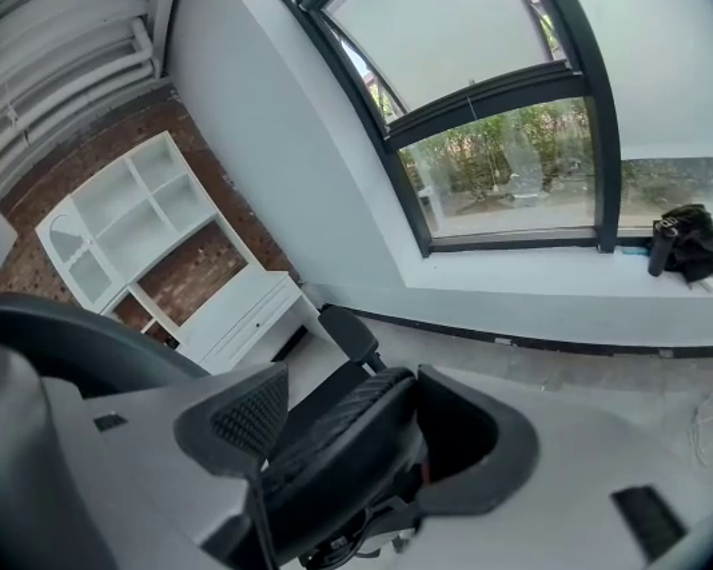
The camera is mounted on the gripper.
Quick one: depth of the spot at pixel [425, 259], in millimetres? 1143 millimetres
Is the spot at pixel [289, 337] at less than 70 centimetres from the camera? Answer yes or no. No
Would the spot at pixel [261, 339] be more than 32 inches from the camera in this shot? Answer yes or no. Yes
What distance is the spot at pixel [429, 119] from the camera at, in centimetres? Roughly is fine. 63 centimetres
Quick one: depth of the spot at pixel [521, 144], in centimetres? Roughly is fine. 60 centimetres
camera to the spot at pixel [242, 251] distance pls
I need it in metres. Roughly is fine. 1.33 metres
